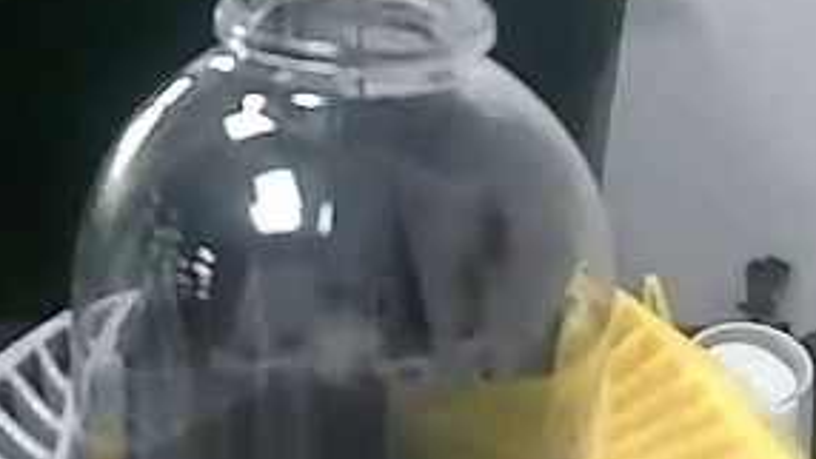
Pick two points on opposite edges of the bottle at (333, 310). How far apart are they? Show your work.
True size ≈ 4.1 cm
Endpoints: (78, 310), (600, 310)
Size in the image = 600 − 78 = 522 px
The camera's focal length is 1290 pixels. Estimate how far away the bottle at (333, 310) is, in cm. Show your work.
Depth = focal length × true size ÷ size in the image = 1290 × 4.1 ÷ 522 = 10.1 cm
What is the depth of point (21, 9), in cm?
61.2
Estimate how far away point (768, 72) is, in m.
1.814
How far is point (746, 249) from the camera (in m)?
1.878
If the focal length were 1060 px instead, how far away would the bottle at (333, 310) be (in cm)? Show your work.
Depth = focal length × true size ÷ size in the image = 1060 × 4.1 ÷ 522 = 8.3 cm
